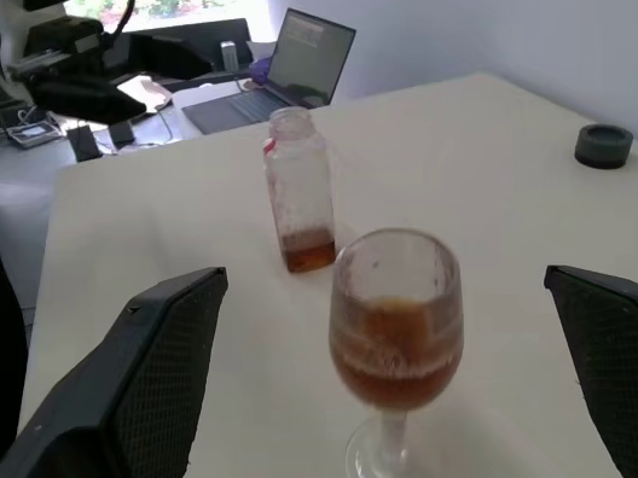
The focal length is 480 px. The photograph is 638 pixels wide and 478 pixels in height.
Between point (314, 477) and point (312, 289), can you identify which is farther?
point (312, 289)

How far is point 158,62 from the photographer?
344 millimetres

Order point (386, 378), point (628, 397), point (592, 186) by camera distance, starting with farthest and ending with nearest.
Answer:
1. point (592, 186)
2. point (386, 378)
3. point (628, 397)

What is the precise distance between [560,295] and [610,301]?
1.9 centimetres

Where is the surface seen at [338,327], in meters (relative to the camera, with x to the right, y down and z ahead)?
(0.010, 0.043, 0.232)

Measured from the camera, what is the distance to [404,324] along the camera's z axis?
0.695ft

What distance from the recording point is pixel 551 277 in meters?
0.101

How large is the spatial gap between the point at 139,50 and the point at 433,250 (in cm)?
25.6

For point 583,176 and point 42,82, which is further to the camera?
point 583,176

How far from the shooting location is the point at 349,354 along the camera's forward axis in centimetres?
22.8

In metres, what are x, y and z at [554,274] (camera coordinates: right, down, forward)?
(0.050, 0.008, 0.100)

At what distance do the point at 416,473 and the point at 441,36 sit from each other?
878 millimetres

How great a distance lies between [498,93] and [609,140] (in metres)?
0.262

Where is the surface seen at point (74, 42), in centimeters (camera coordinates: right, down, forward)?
(-15.9, -12.8, 31.7)

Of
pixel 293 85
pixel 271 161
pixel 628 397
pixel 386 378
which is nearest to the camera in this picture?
pixel 628 397

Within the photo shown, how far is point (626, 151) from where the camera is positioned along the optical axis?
564mm

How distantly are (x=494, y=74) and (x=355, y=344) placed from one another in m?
0.791

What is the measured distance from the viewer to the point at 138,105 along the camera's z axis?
0.294m

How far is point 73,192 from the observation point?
65.2 cm

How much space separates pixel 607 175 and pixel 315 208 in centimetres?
38.3

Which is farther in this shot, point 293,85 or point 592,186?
point 293,85

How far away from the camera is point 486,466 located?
0.304m

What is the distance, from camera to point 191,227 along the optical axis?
55.3 cm
